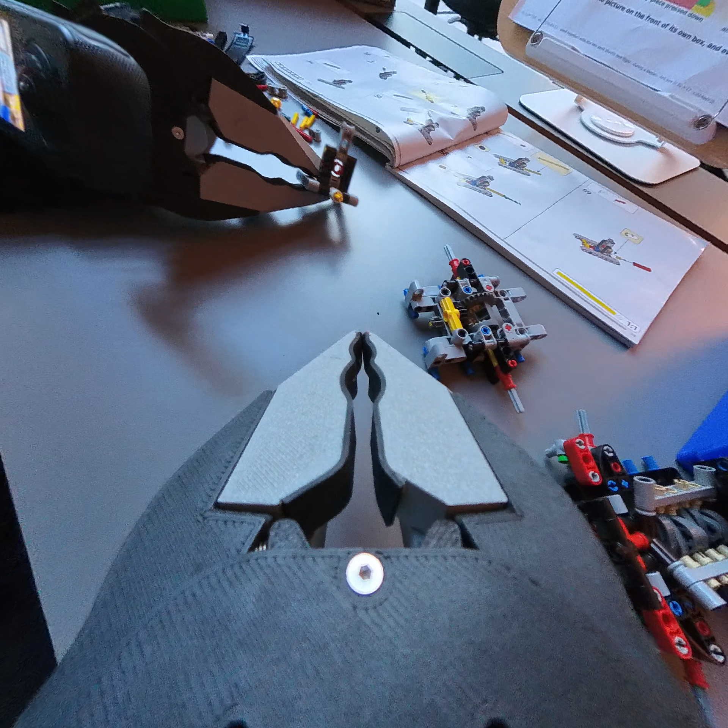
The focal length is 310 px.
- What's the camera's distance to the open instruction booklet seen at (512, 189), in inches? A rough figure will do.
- about 12 inches
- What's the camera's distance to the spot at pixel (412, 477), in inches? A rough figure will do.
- about 3 inches
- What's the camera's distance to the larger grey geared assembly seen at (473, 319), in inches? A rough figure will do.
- about 8 inches
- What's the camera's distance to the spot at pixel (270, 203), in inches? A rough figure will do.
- about 9 inches
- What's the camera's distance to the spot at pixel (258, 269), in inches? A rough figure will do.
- about 9 inches
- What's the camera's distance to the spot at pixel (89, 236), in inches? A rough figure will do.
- about 8 inches
